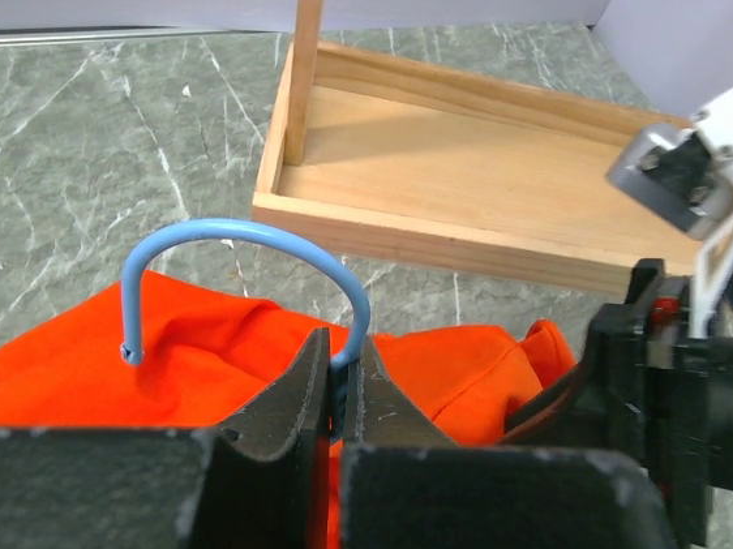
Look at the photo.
distance from camera to the surface at x=412, y=166: 54.1 cm
depth reading for the surface at x=522, y=213: 53.6 cm
depth excess of the surface at x=361, y=69 over the surface at x=664, y=390: 39.0 cm
distance between the surface at x=361, y=69 and the surface at x=234, y=181: 19.4 cm
the surface at x=570, y=364 camera distance: 40.6 cm
depth reading for the surface at x=51, y=239: 42.4 cm
est. distance the surface at x=522, y=213 to the surface at x=412, y=166: 12.5 cm
measured distance the surface at x=51, y=239 to the surface at x=570, y=364: 43.9 cm
